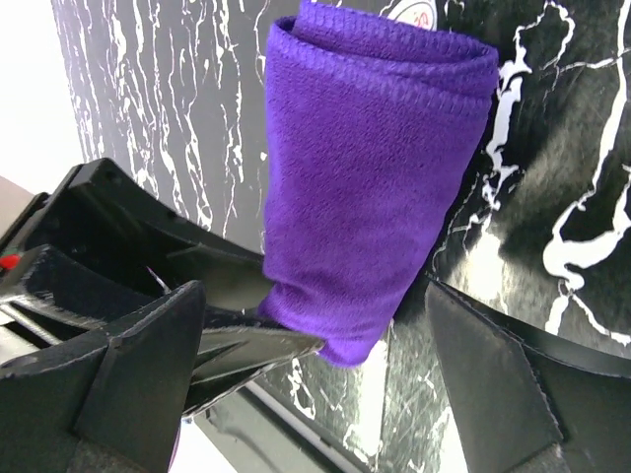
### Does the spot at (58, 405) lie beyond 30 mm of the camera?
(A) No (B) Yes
B

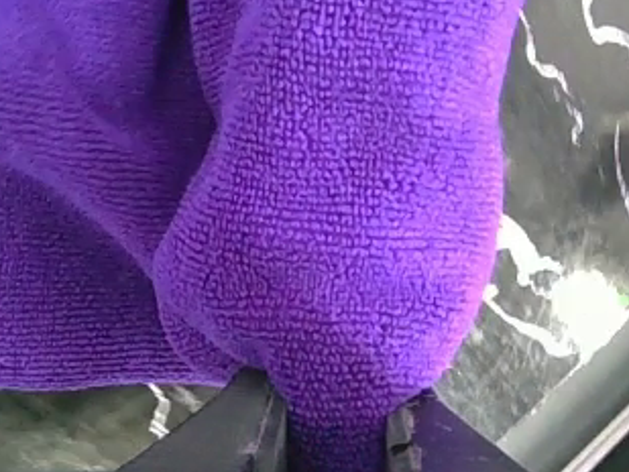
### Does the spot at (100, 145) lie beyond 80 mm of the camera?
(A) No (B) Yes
B

